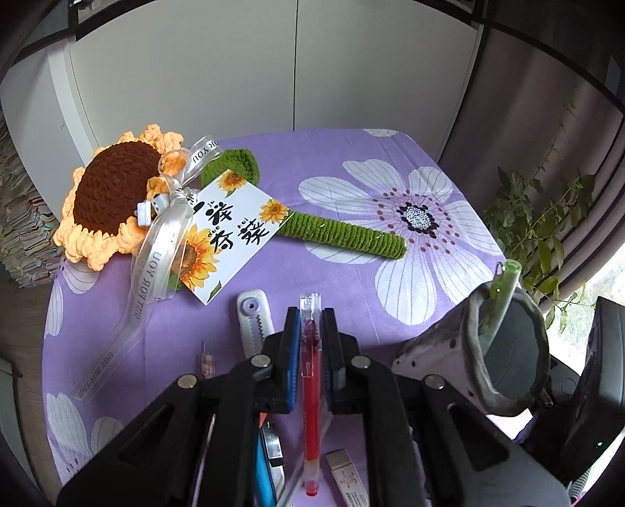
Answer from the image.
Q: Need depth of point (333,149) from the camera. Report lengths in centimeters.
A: 33.4
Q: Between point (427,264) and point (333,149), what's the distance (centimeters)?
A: 21.7
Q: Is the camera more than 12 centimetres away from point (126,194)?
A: yes
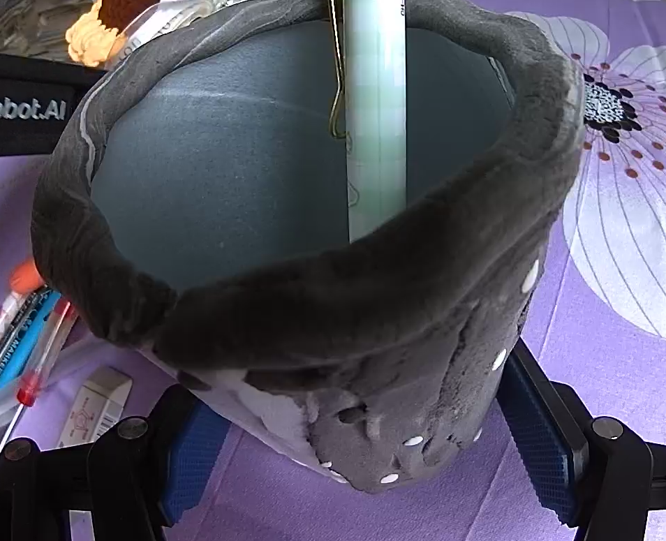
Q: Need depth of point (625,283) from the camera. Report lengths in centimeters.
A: 12.7
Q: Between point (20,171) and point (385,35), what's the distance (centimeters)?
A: 32.6
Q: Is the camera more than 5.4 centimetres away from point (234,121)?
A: yes
